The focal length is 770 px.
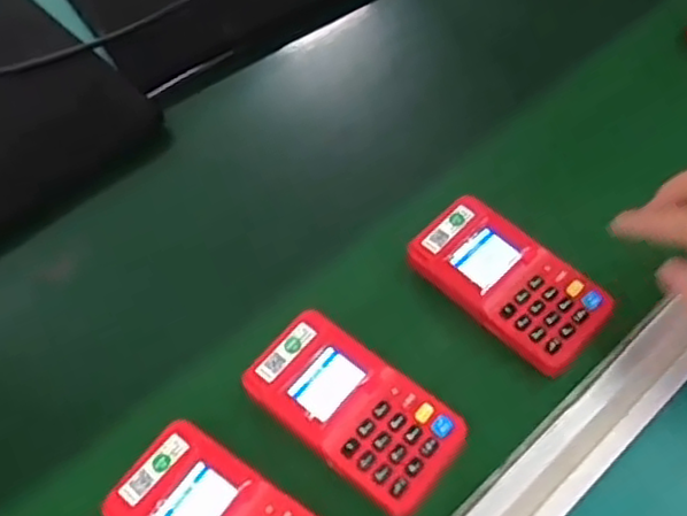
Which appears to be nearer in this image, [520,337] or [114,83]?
[520,337]

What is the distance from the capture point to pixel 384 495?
0.415 metres

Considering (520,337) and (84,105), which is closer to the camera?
(520,337)

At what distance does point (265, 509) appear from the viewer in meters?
0.417

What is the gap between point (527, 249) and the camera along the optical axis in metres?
0.475

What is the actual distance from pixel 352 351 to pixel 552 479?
13.1 centimetres

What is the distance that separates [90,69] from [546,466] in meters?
0.469

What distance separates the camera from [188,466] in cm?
43.4

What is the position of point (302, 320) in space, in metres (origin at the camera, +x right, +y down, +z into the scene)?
(-0.024, 0.037, 0.472)

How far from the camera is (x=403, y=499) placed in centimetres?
41.0

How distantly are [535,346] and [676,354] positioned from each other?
0.078m

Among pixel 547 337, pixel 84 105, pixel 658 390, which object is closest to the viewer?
pixel 658 390

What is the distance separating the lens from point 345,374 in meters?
0.453

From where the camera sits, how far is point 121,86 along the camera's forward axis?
0.629m

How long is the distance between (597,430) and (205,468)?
211mm

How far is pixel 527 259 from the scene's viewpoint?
47.3 centimetres

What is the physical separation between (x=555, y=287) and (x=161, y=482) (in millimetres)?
248

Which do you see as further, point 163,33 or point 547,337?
point 163,33

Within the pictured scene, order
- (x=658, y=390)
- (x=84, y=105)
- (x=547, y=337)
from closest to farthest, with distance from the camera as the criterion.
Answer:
(x=658, y=390) → (x=547, y=337) → (x=84, y=105)

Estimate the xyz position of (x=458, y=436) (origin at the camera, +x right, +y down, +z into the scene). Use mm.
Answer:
(64, 96, 426)

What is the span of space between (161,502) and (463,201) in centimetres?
25.1

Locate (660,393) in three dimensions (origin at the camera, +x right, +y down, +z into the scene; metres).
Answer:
(0.168, 0.072, 0.403)

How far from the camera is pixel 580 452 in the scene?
41.0cm
